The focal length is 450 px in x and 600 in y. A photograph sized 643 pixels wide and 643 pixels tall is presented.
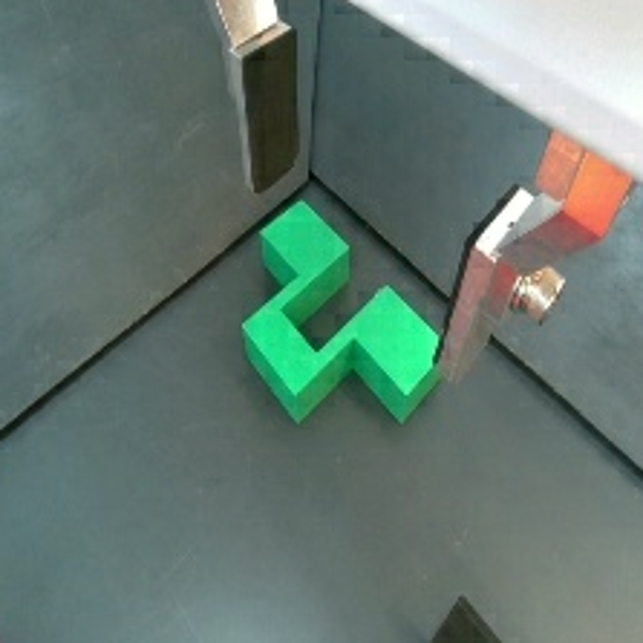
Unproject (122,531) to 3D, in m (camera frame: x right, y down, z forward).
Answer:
(-0.128, 0.102, 0.287)

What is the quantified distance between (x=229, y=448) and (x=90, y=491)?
0.093 m

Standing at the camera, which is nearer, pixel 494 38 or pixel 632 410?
pixel 494 38

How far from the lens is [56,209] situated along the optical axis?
0.327m

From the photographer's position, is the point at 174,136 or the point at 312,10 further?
the point at 312,10

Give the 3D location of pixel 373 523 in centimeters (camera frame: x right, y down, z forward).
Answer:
(3.4, 9.8, 28.8)

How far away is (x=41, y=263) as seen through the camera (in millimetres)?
324

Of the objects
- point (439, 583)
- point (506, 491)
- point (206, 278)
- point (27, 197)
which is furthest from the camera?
point (206, 278)

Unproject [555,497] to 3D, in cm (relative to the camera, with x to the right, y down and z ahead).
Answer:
(15.6, 8.8, 29.4)

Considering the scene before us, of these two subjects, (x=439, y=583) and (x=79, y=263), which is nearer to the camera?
(x=439, y=583)

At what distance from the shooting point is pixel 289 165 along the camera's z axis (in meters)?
0.180

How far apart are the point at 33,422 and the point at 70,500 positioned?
61 mm

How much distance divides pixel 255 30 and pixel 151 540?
237 millimetres

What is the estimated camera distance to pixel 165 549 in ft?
0.924

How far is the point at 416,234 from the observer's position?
0.384m

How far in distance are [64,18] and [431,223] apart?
11.66 inches

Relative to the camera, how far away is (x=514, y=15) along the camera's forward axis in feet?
0.217

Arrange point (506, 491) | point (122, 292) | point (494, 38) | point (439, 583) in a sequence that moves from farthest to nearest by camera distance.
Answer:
point (122, 292) → point (506, 491) → point (439, 583) → point (494, 38)

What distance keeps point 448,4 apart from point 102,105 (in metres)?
0.336

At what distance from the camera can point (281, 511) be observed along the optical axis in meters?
0.292

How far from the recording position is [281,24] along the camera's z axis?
15.6 centimetres

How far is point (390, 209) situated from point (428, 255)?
47mm

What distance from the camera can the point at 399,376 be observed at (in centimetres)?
30.5
